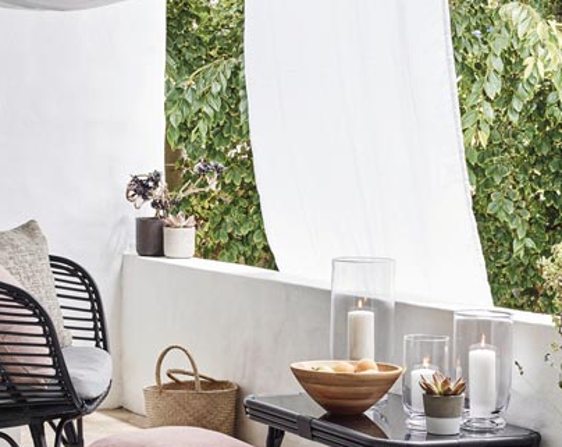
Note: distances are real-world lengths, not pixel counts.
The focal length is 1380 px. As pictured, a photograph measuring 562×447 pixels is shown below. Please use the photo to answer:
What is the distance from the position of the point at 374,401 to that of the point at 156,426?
1551mm

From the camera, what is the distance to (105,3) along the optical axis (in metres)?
3.95

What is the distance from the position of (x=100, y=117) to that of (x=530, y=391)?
2.71m

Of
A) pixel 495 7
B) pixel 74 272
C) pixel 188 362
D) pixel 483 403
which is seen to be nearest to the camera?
pixel 483 403

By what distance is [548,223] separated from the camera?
751 centimetres

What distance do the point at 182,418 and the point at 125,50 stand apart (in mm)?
1723

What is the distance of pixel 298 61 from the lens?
15.4ft

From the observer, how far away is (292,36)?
15.5ft

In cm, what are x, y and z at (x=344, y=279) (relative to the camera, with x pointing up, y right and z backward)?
(-16, 19, -406)

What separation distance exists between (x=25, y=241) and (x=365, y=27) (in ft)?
4.22

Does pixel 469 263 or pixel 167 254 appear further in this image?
pixel 167 254

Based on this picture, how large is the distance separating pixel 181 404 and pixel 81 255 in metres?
1.05

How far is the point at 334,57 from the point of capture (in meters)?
4.48

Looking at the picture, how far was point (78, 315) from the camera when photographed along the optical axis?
5.58 metres

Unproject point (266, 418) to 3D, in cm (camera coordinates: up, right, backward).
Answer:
(-56, -4, -396)

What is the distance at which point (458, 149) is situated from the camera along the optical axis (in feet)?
13.4

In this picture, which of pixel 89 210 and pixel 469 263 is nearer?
pixel 469 263

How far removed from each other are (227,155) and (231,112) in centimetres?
25

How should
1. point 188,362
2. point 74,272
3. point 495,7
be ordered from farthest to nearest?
point 495,7
point 188,362
point 74,272

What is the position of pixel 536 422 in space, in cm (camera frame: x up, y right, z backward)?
(-53, 67, -368)

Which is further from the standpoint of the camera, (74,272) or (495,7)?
(495,7)

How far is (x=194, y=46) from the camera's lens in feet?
25.3

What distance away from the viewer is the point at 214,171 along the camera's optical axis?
223 inches
